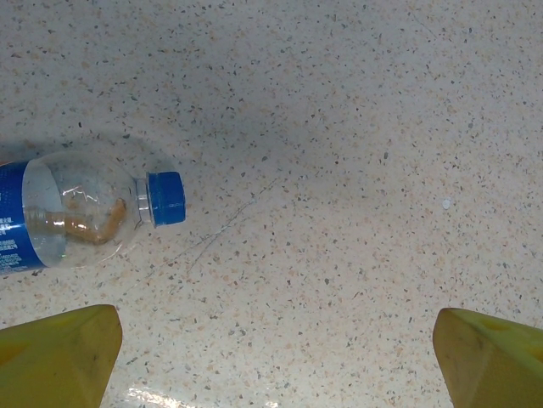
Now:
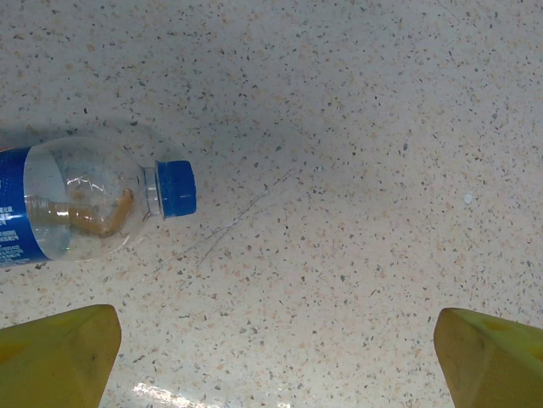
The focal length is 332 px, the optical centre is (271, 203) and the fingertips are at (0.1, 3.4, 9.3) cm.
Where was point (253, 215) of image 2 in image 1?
[240, 222]
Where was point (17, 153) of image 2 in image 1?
[16, 167]
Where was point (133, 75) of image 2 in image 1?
[125, 90]
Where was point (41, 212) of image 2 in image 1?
[38, 222]
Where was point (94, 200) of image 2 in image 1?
[89, 209]
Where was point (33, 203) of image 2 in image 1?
[31, 214]
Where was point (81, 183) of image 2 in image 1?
[76, 194]
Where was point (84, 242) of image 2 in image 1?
[79, 250]
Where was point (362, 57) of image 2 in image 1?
[344, 71]
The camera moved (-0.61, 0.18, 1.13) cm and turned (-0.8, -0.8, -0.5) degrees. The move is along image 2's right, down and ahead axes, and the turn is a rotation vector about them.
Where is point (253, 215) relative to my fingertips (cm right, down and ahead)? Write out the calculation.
In image 1: (240, 222)
Lens distortion: small
Corrected for the turn = (240, 222) rotated by (0.8, 0.8, 0.5) degrees = (245, 217)
Parallax in x = 245 - 253 = -8 px, too small to triangulate
Depth by eye ≈ 21.3 cm
Right of the camera = (x - centre x) × depth / focal length = (253 - 271) × 21.3 / 332 = -1.2 cm
Down from the camera = (y - centre y) × depth / focal length = (215 - 203) × 21.3 / 332 = 0.8 cm
Offset = (right, down, depth) - fingertips = (-1.2, 0.8, 21.3) - (0.1, 3.4, 9.3) = (-1.3, -2.6, 12.0) cm
Between the fingers? no
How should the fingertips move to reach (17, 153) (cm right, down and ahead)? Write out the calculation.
In image 1: (16, 167)
Lens distortion: small
Corrected for the turn = (16, 167) rotated by (0.8, 0.8, 0.5) degrees = (23, 161)
Parallax in y = 161 - 153 = 8 px, too small to triangulate
Depth by eye ≈ 14.5 cm
Right of the camera ≈ -11.3 cm
Down from the camera ≈ -2.2 cm
Offset = (right, down, depth) - fingertips = (-11.3, -2.2, 14.5) - (0.1, 3.4, 9.3) = (-11.4, -5.6, 5.2) cm
Between the fingers? no
